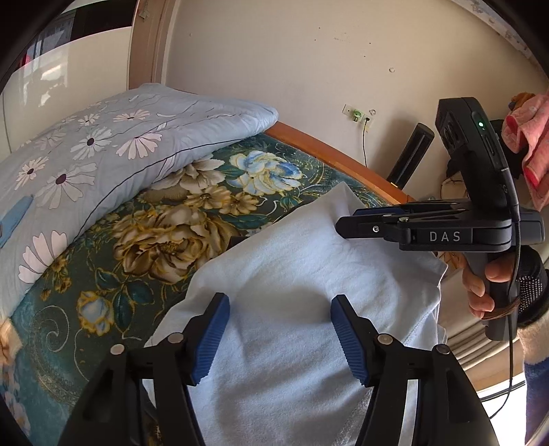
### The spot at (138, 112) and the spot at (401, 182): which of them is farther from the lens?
the spot at (401, 182)

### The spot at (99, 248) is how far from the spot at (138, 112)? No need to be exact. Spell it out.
sixty-one centimetres

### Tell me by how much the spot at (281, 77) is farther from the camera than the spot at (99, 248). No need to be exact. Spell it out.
one hundred seventeen centimetres

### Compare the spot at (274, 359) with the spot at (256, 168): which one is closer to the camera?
the spot at (274, 359)

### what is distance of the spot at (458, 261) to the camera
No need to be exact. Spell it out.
ninety-two centimetres

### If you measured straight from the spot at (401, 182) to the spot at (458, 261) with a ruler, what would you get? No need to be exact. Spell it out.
sixty-seven centimetres

